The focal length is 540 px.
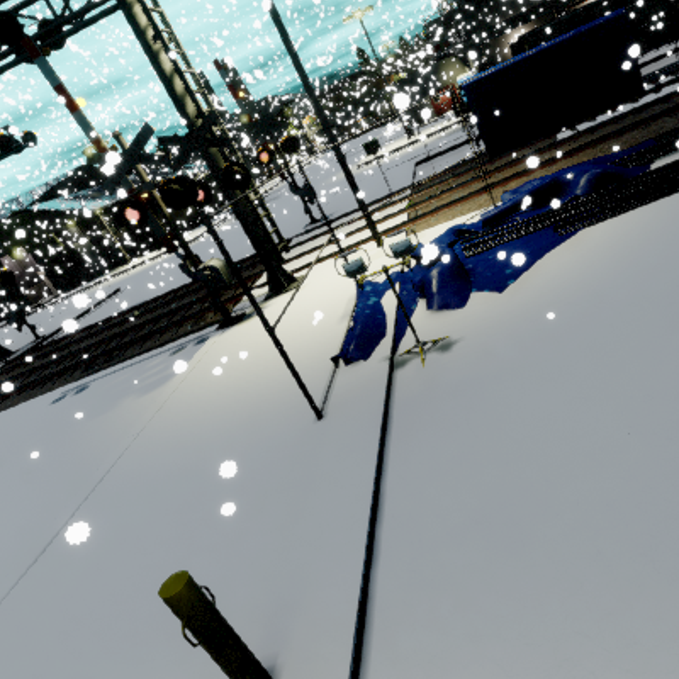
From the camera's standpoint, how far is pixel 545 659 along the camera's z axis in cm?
341

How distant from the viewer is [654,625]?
3.22 metres

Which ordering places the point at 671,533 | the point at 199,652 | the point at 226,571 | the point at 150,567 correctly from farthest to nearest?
the point at 150,567 → the point at 226,571 → the point at 199,652 → the point at 671,533

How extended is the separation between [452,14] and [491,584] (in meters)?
50.8

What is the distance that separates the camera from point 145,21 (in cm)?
1326

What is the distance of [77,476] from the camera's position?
10861mm

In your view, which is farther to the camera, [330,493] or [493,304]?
[493,304]

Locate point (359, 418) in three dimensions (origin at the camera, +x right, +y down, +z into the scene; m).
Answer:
(0.29, 1.02, 7.07)

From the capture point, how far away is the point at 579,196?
1074cm

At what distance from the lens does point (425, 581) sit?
4.46 m

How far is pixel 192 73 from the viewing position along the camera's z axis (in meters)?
14.0

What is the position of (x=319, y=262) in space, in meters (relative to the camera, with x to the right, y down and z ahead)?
(-0.50, -2.36, 16.70)

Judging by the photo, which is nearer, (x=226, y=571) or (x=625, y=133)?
(x=226, y=571)

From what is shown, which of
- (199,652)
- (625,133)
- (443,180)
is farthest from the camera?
(443,180)

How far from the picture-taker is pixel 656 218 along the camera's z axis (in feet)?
28.1

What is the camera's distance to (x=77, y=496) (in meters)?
9.13

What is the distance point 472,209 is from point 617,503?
1170 cm

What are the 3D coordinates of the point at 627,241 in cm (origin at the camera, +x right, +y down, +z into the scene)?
(471, -159, 827)

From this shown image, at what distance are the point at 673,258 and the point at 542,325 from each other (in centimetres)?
212

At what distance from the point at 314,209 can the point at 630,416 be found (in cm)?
2844

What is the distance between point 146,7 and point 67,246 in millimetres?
47586

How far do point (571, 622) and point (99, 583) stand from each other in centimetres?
531

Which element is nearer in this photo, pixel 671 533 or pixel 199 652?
pixel 671 533
